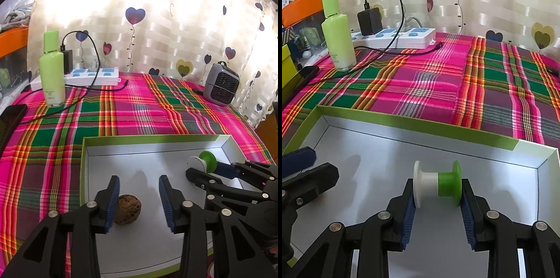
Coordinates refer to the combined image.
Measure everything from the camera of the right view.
[request] Does the white-and-green spool seen at [437, 183] sit beyond the 0.066 metres mark from the camera? (yes/no)
[reply] yes
[request] Does the spot at [511, 60] sit beyond the 0.12 metres mark from the camera? (yes/no)
[reply] yes
[request] Does the spot at [394, 37] sit beyond the 0.5 metres mark from the camera? (yes/no)
[reply] no
[request] Does the spot at [510, 264] sit beyond the 0.03 metres mark from the camera? (yes/no)
[reply] yes
[request] Does the spot at [352, 57] sit beyond the 0.43 metres mark from the camera? (yes/no)
[reply] no
[request] Does the spot at [548, 186] sit beyond the 0.05 metres mark from the camera? (yes/no)
[reply] yes
[request] Is the spot at [456, 262] more distant from the camera than 0.18 metres? (yes/no)
[reply] no
[request] please estimate depth for the spot at [460, 63]
Give it in metres.
[reply] ~0.243 metres
